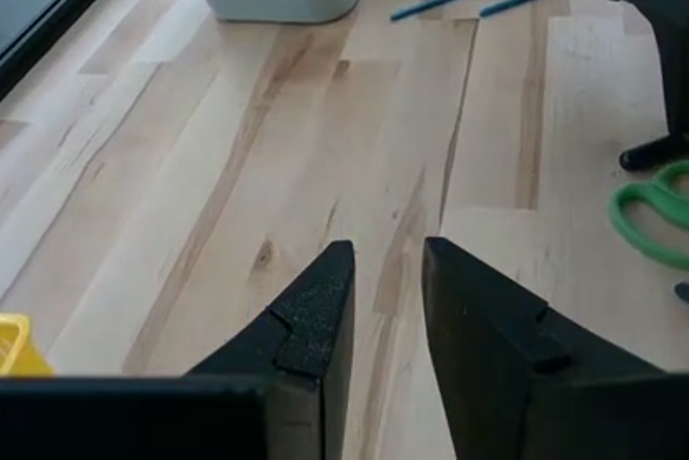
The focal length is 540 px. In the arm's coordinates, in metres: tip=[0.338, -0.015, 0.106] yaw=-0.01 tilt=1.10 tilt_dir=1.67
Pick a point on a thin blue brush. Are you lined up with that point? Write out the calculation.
Thin blue brush: pixel (441, 0)
Where the gripper would land if lowered vertically: (434, 440)
Error right in the image ~ 0.039 m
Error up in the image ~ 0.285 m
Image right, in the arm's axes = (cos(yaw), sin(yaw)) = (cos(-0.01), sin(-0.01)) = (1.000, -0.010)
Image up, in the arm's axes = (-sin(yaw), cos(yaw)) = (0.010, 1.000)
Move = error right * image right + error up * image up = 0.039 * (1.000, -0.010) + 0.285 * (0.010, 1.000) = (0.042, 0.285) m
Target = tip + move = (0.338, -0.015) + (0.042, 0.285) = (0.380, 0.270) m
Length of the move = sqrt(0.042**2 + 0.285**2) = 0.288 m
Lined up (within 0.02 m)? 0.288 >= 0.02, so no
